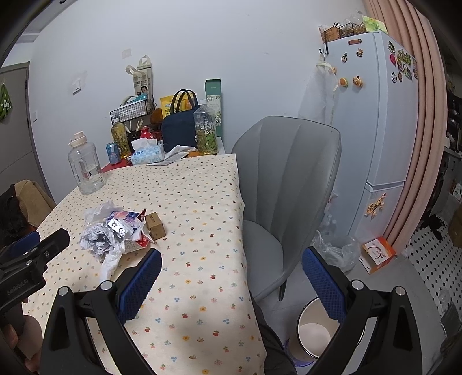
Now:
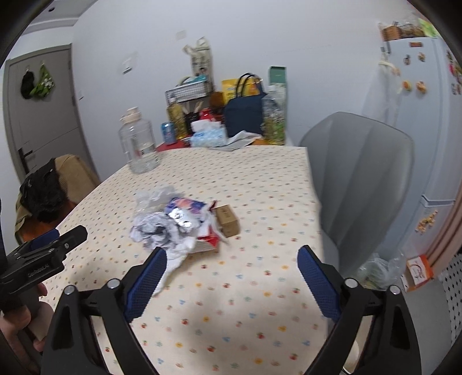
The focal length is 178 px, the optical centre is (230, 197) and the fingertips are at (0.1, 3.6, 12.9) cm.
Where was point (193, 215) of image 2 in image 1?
[128, 223]
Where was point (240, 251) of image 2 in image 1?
[167, 249]
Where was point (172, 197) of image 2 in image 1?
[112, 211]
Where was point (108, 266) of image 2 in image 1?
[67, 275]
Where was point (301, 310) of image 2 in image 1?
[218, 293]
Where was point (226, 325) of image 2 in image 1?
[158, 309]
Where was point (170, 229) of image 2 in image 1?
[108, 235]
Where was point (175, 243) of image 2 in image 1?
[113, 246]
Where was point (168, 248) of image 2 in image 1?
[109, 251]
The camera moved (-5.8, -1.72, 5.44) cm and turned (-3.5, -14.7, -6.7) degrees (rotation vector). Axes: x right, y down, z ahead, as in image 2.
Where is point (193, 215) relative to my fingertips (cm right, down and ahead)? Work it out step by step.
Match in image 1: (128, 223)
Lens distortion: too large to triangulate
Depth ≈ 28.6 cm
Right of the camera ≈ -6.1 cm
Down from the camera ≈ 2.8 cm
From the fingertips = (right, down, depth) - fingertips = (-6.1, 2.8, 28.6) - (0.1, 3.6, 12.9) = (-6.2, -0.8, 15.7) cm
If I closed now, would that point be between the fingertips? no
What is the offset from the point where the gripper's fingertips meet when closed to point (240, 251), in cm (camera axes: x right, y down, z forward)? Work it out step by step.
Match in image 1: (167, 249)
Lens distortion: too large to triangulate
Depth ≈ 25.5 cm
Right of the camera ≈ 1.5 cm
Down from the camera ≈ 8.0 cm
From the fingertips = (right, down, depth) - fingertips = (1.5, 8.0, 25.5) - (0.1, 3.6, 12.9) = (1.4, 4.4, 12.6) cm
If I closed now, would that point be between the fingertips? no
